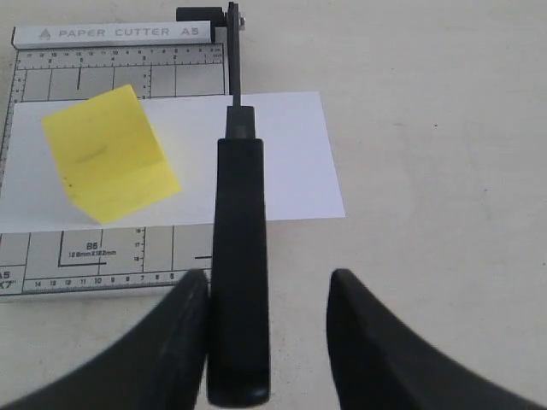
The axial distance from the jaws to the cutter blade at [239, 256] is 0.011 m.
